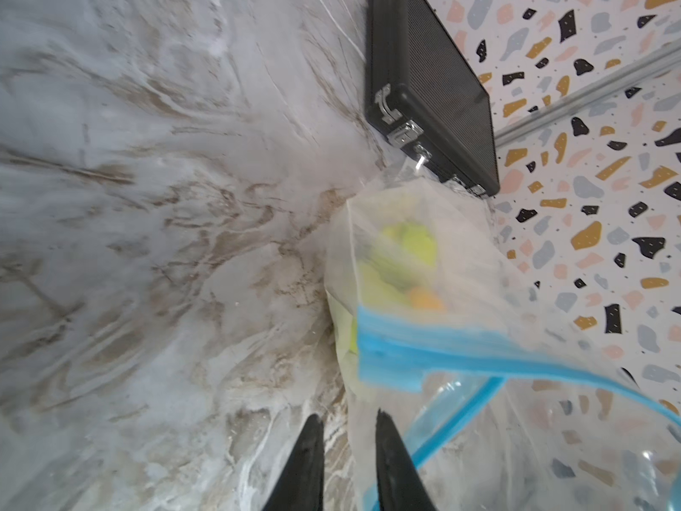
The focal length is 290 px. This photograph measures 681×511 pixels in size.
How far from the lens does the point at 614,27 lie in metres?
0.49

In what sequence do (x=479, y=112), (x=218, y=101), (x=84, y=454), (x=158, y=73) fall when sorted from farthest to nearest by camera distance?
(x=479, y=112), (x=218, y=101), (x=158, y=73), (x=84, y=454)

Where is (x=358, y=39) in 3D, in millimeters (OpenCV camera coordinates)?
(25, -273, 397)

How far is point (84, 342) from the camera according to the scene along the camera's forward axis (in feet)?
0.53

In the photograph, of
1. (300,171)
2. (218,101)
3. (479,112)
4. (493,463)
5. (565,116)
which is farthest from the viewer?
(565,116)

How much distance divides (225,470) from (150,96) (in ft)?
0.80

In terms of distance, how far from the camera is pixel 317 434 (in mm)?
84

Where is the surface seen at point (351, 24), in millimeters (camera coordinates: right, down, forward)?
(15, -289, 394)

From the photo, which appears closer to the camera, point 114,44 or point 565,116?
point 114,44

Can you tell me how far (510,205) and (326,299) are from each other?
61.5 cm

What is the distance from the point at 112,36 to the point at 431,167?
374 mm

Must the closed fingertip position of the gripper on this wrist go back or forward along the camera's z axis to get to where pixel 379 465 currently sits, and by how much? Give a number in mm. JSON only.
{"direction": "back", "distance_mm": 17}

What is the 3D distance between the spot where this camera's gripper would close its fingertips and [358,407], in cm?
20.3

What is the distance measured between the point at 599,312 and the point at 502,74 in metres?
0.48

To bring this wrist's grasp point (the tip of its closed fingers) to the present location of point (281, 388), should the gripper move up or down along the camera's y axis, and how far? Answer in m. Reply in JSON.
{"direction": "down", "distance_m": 0.048}

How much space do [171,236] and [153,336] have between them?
0.06 meters

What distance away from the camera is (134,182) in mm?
191

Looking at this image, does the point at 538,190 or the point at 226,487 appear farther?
the point at 538,190

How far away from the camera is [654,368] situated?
0.47 meters

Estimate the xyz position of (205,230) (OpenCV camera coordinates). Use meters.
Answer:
(-0.098, -0.016, 0.214)

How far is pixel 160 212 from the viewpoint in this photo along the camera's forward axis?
197 millimetres

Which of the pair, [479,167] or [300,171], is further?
[479,167]

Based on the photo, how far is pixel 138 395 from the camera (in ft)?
0.56

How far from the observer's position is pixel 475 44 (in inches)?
20.78

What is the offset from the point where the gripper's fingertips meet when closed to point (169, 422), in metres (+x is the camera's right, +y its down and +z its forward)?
(-0.109, 0.043, 0.085)

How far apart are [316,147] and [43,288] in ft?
0.77

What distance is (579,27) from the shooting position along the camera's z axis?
492 mm
